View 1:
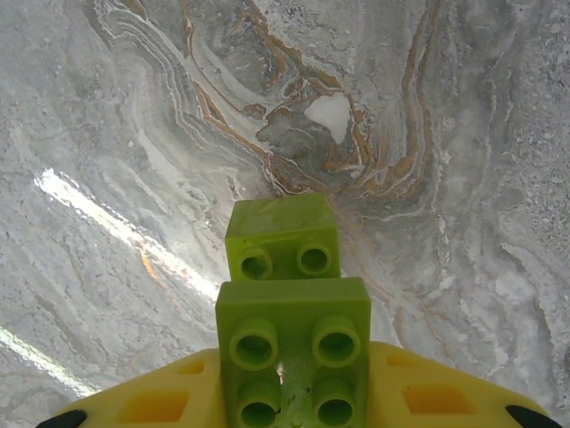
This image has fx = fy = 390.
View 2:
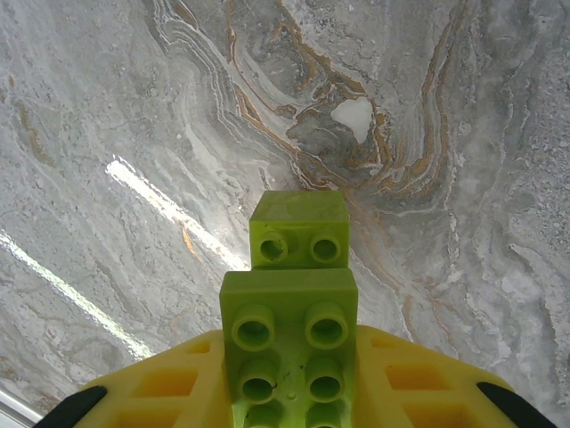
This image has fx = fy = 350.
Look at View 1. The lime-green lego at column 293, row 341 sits 8 centimeters from the camera.
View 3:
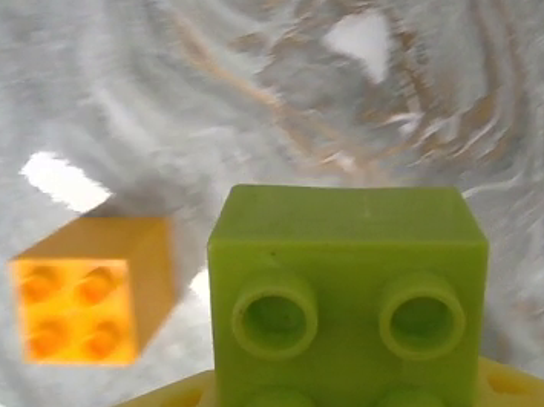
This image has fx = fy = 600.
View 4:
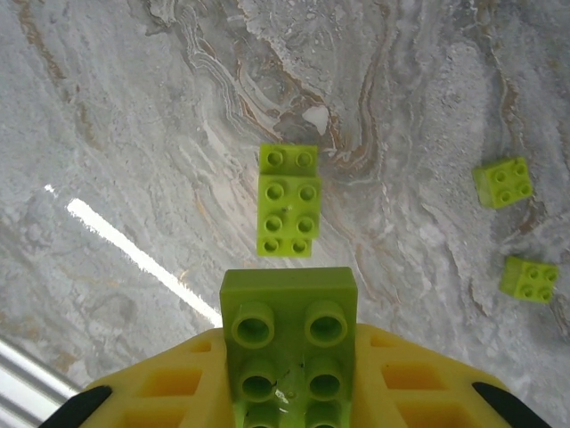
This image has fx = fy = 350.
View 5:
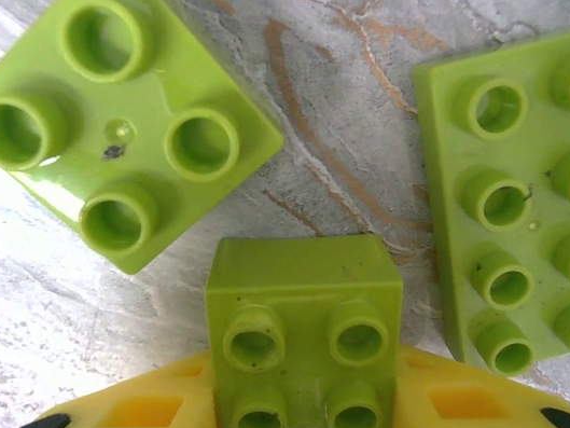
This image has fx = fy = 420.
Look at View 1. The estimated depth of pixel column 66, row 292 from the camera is 19 centimeters.
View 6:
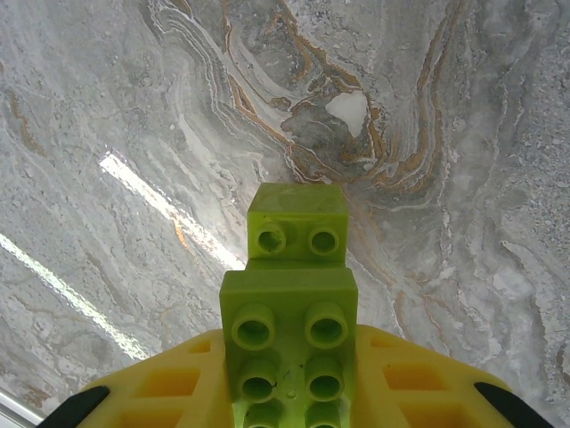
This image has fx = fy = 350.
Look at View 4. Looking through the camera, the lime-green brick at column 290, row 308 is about 8 centimeters away.
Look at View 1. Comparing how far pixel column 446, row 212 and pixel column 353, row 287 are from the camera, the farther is pixel column 446, row 212.
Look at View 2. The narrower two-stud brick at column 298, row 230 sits 9 centimeters from the camera.
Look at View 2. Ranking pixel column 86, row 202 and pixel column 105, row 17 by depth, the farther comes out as pixel column 86, row 202.
